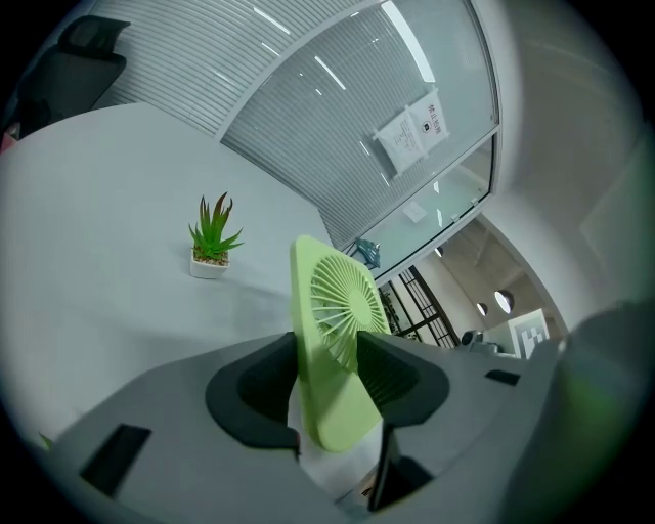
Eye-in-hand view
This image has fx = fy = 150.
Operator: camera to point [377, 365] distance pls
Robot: about 73 millimeters
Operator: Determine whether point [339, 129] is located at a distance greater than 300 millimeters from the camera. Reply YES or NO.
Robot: YES
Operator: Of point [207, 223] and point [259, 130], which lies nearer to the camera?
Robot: point [207, 223]
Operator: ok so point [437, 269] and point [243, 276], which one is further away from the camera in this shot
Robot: point [437, 269]
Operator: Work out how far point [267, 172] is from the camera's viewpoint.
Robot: about 660 millimeters
